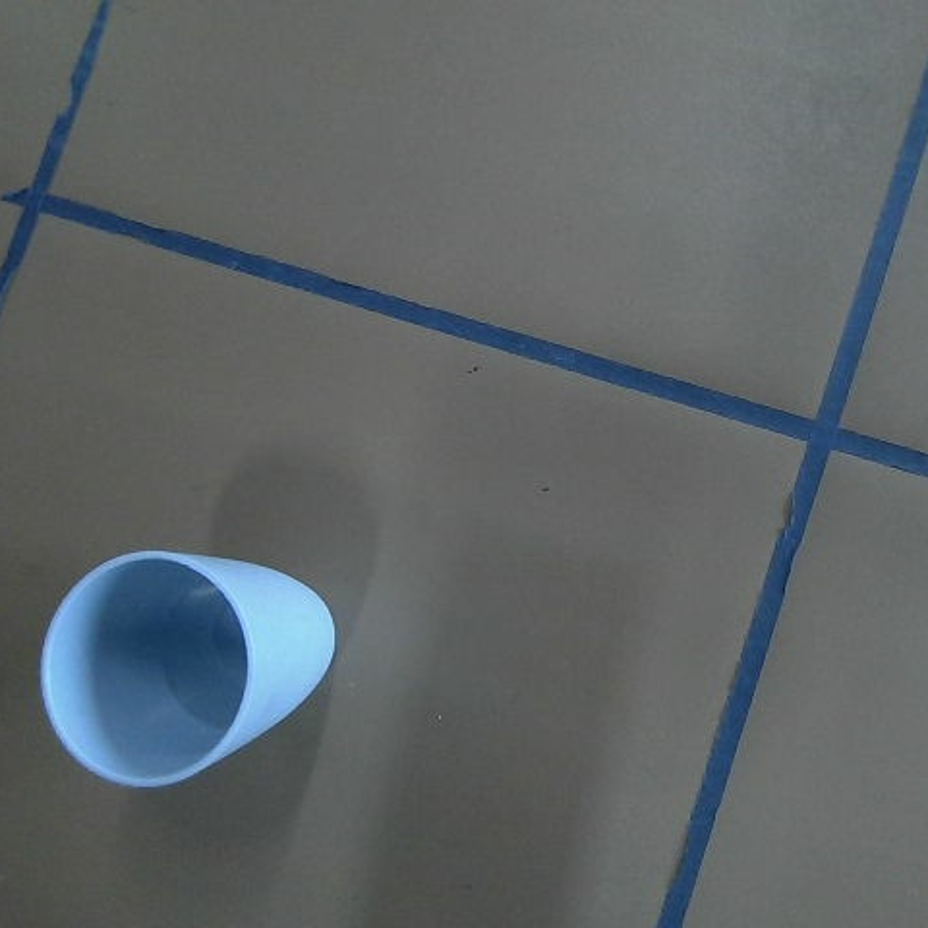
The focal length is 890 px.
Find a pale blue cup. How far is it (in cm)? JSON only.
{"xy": [165, 667], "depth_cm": 36.8}
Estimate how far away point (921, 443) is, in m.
0.386
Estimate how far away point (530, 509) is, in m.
0.401
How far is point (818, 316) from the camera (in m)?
0.396
